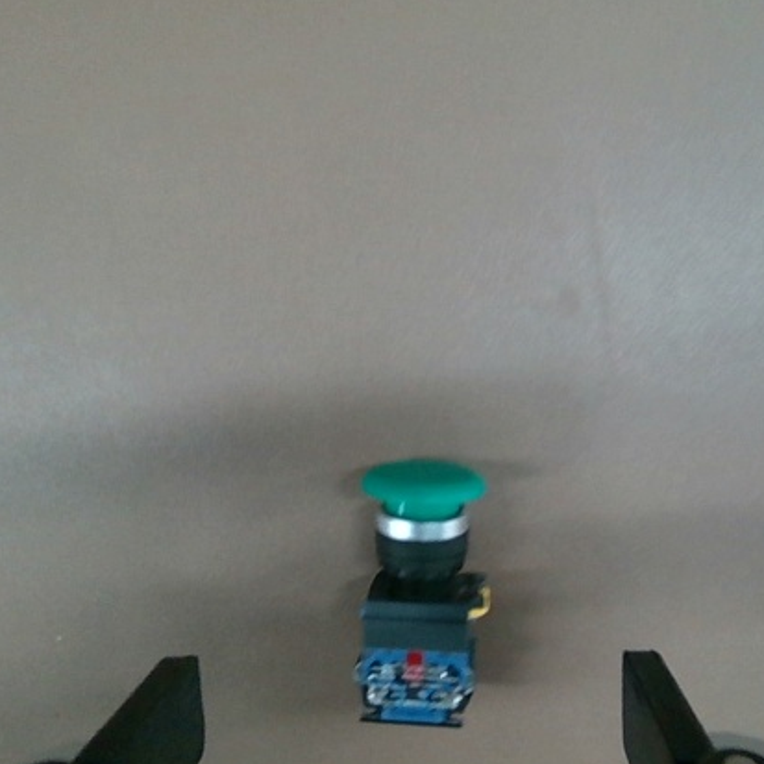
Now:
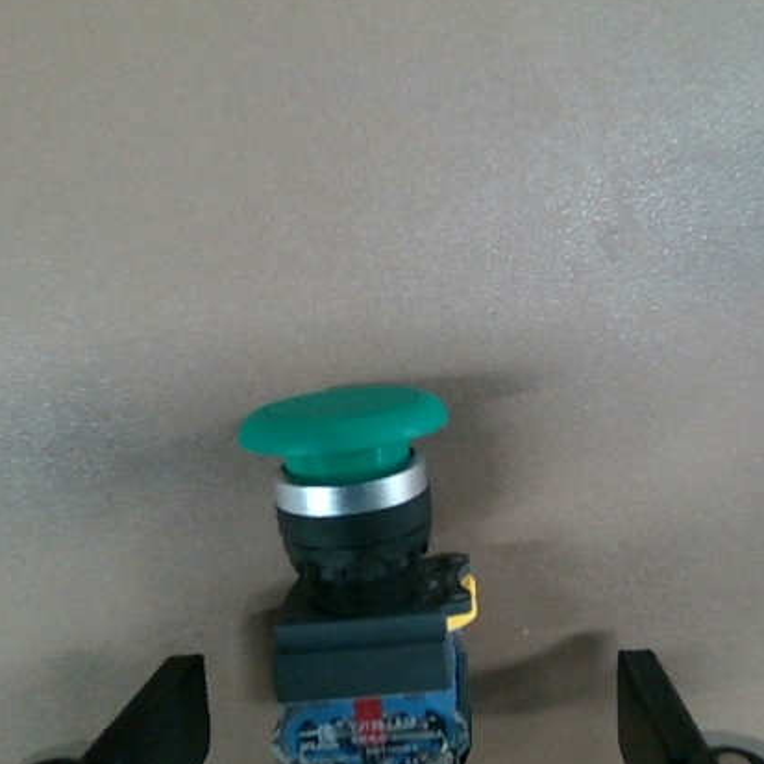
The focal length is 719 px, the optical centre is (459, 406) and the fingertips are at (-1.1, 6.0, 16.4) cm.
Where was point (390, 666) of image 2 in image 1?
[431, 634]
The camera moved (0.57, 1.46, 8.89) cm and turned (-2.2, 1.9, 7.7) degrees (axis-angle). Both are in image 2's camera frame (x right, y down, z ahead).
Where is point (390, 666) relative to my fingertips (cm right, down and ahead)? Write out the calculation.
In image 1: (431, 634)
Lens distortion: small
Without the rotation = (431, 634) rotated by (2.2, -1.9, -7.7) degrees = (436, 608)
Shift in y = 608 - 666 = -58 px
Pixels from centre = 608 - 406 = 202 px
Depth = (focal length · move down - pixels from centre · move ahead) / shift = (719 · 1.46 - 202 · 8.89) / (-58) = (1049.74 - 1795.78) / (-58) = -746.04 / (-58) = 12.9 cm
Right of the camera = (x - centre x) · depth / focal length = (390 - 459) · 12.9 / 719 = -1.2 cm
Down from the camera = (y - centre y) · depth / focal length = (666 - 406) · 12.9 / 719 = 4.7 cm
From the fingertips = (right, down, depth) - fingertips = (-1.2, 4.7, 12.9) - (-1.1, 6.0, 16.4) = (-0.1, -1.3, -3.5) cm
If I closed now, would that point be between the fingertips? maybe
